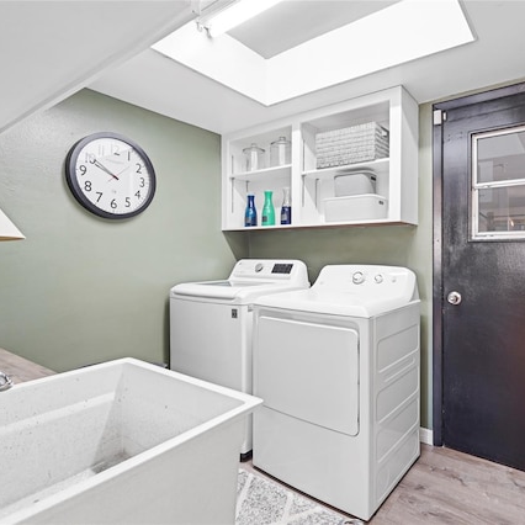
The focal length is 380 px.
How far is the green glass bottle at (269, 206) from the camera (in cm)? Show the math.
Opposite edges: (268, 190), (268, 226)
Actual size ~ 27.3 cm
Size in pixels = 226 - 190 = 36 px
Depth = focal length * actual size / size in pixels = 380 * 27.3 / 36 = 288.2 cm
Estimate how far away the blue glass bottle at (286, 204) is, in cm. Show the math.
Opposite edges: (286, 187), (285, 225)
Actual size ~ 27.5 cm
Size in pixels = sqrt((286 - 285)**2 + (225 - 187)**2) = 38 px
Depth = focal length * actual size / size in pixels = 380 * 27.5 / 38 = 275.0 cm
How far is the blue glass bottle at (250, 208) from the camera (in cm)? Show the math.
Opposite edges: (250, 194), (250, 226)
Actual size ~ 25.5 cm
Size in pixels = 226 - 194 = 32 px
Depth = focal length * actual size / size in pixels = 380 * 25.5 / 32 = 302.8 cm
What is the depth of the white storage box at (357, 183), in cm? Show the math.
Opposite edges: (334, 185), (376, 182)
Actual size ~ 26.8 cm
Size in pixels = sqrt((376 - 334)**2 + (185 - 182)**2) = 42 px
Depth = focal length * actual size / size in pixels = 380 * 26.8 / 42 = 242.5 cm
